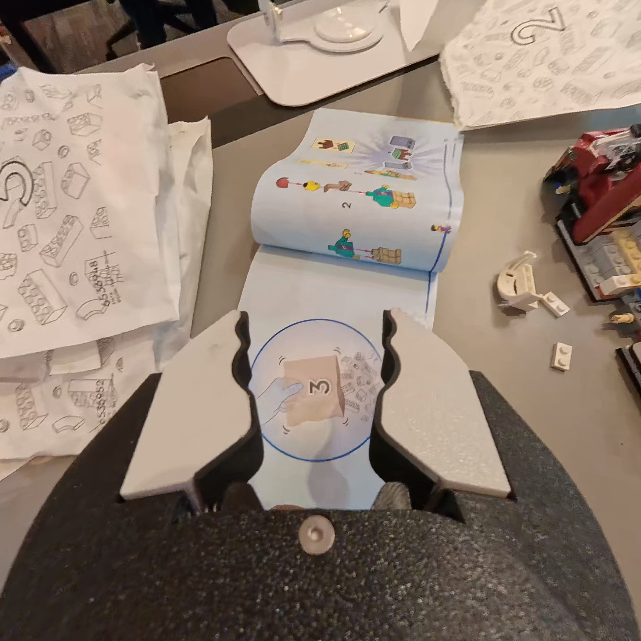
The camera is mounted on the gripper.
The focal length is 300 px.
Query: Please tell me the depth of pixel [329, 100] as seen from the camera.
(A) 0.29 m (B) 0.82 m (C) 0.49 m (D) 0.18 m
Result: (A) 0.29 m
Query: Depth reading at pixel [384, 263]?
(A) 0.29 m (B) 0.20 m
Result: (B) 0.20 m
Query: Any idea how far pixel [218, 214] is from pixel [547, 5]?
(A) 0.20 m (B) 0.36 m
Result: (B) 0.36 m
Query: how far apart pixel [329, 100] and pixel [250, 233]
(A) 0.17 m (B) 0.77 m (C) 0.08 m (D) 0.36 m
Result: (A) 0.17 m
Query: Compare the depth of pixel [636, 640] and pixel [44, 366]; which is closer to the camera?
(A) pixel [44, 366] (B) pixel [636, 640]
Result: (B) pixel [636, 640]
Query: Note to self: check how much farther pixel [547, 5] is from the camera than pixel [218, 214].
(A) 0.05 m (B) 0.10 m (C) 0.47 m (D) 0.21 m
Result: (A) 0.05 m
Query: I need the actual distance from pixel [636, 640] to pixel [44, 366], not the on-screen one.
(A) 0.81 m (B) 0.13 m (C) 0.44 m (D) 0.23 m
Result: (D) 0.23 m
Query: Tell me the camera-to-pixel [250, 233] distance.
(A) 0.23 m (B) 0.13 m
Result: (A) 0.23 m
